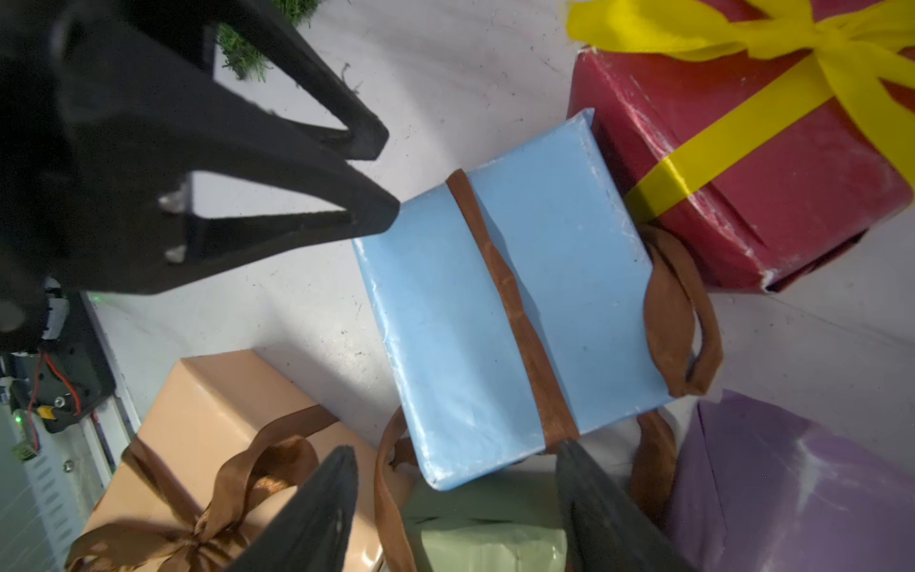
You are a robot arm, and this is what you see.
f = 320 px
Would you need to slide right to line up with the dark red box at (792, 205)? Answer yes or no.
Yes.
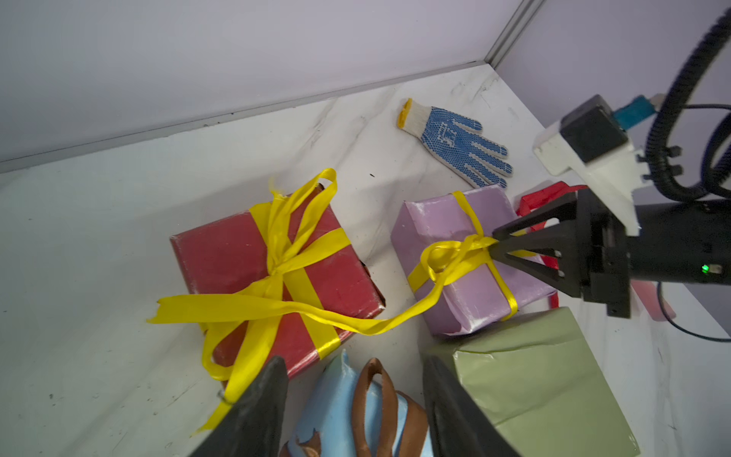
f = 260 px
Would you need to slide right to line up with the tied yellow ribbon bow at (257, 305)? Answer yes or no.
No.
